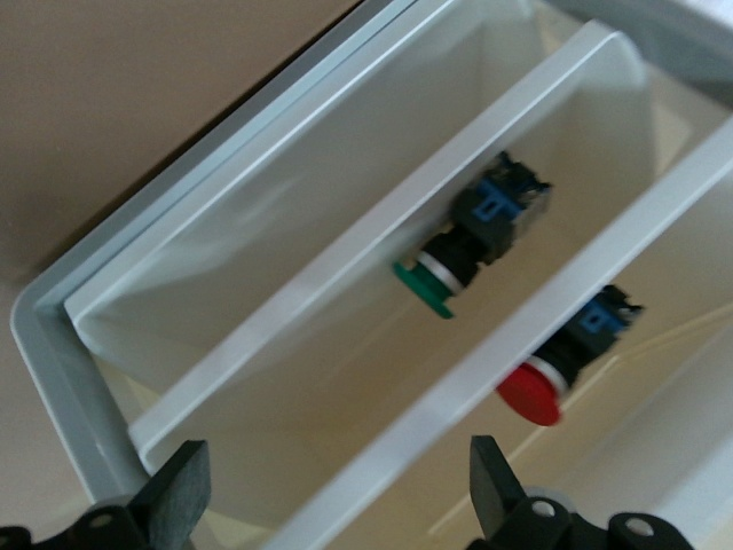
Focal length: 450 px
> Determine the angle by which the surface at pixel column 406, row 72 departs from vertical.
around 75°
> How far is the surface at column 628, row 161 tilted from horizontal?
around 73°
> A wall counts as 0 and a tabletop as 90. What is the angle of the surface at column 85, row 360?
around 6°
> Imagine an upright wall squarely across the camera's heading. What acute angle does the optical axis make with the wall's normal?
around 22°
